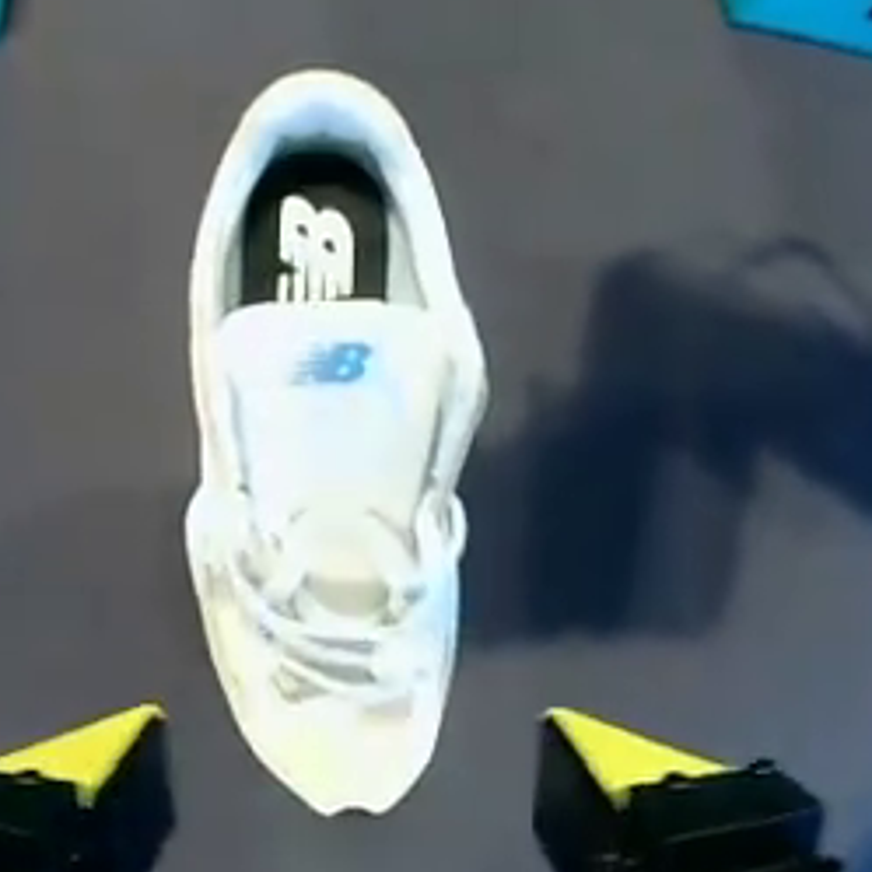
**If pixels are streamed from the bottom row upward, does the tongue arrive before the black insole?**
Yes.

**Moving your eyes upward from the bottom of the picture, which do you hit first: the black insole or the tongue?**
The tongue.

